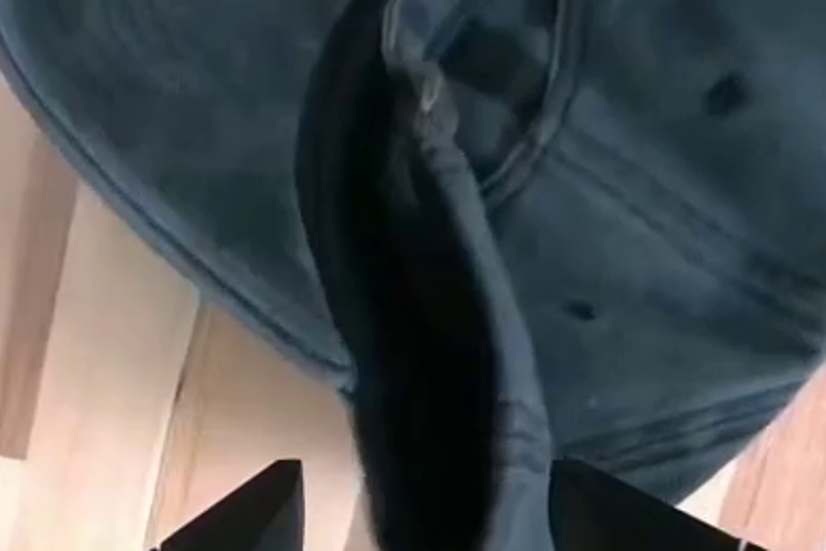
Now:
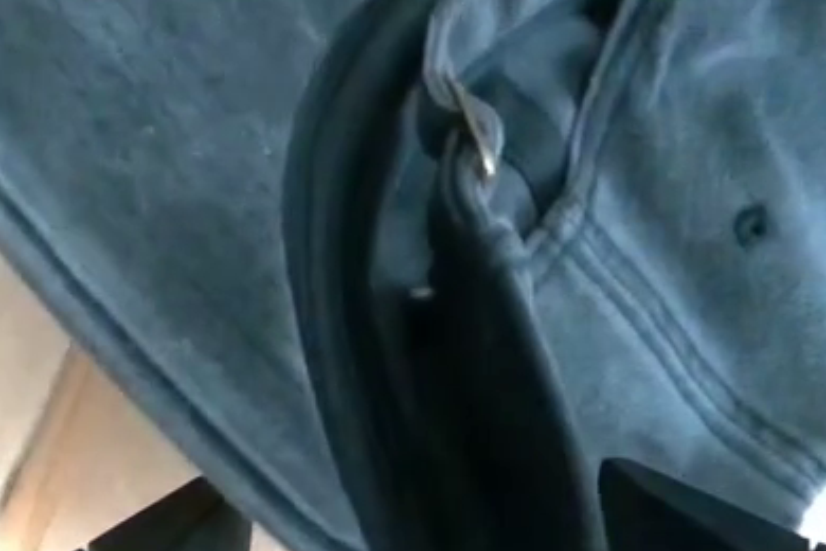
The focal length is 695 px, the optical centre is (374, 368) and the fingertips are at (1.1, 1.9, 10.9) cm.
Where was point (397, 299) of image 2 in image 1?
[397, 215]
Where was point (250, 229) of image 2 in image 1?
[272, 185]
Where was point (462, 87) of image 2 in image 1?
[418, 53]
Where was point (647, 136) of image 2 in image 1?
[615, 45]
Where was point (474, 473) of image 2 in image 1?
[463, 326]
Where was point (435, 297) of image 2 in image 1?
[421, 207]
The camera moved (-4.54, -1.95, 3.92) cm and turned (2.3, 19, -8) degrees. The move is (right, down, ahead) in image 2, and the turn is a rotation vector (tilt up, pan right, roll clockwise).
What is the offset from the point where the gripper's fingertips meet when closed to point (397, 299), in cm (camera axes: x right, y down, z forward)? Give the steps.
Same point in image 1: (397, 215)
Lens distortion: small
With the camera's turn undone = (397, 215) rotated by (-2.3, -19, 8) degrees = (182, 227)
Shift in x = 182 - 397 = -215 px
Pixels from centre = 182 - 374 = -192 px
Depth = (focal length * move right - pixels from centre * move ahead) / shift = (695 * (-4.54) - (-192) * 3.92) / (-215) = (-3155.3 - (-752.64)) / (-215) = -2402.66 / (-215) = 11.2 cm
Right of the camera = (x - centre x) * depth / focal length = (397 - 374) * 11.2 / 695 = 0.4 cm
Down from the camera = (y - centre y) * depth / focal length = (299 - 368) * 11.2 / 695 = -1.1 cm
From the fingertips = (right, down, depth) - fingertips = (0.4, -1.1, 11.2) - (1.1, 1.9, 10.9) = (-0.7, -3.0, 0.3) cm
Between the fingers? no
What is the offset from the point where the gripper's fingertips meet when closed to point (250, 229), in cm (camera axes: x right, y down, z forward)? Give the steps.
Same point in image 1: (272, 185)
Lens distortion: small
With the camera's turn undone = (272, 185) rotated by (-2.3, -19, 8) degrees = (47, 166)
Shift in x = 47 - 250 = -203 px
Pixels from centre = 47 - 374 = -327 px
Depth = (focal length * move right - pixels from centre * move ahead) / shift = (695 * (-4.54) - (-327) * 3.92) / (-203) = (-3155.3 - (-1281.84)) / (-203) = -1873.46 / (-203) = 9.2 cm
Right of the camera = (x - centre x) * depth / focal length = (250 - 374) * 9.2 / 695 = -1.6 cm
Down from the camera = (y - centre y) * depth / focal length = (229 - 368) * 9.2 / 695 = -1.8 cm
From the fingertips = (right, down, depth) - fingertips = (-1.6, -1.8, 9.2) - (1.1, 1.9, 10.9) = (-2.7, -3.7, -1.7) cm
Between the fingers? no
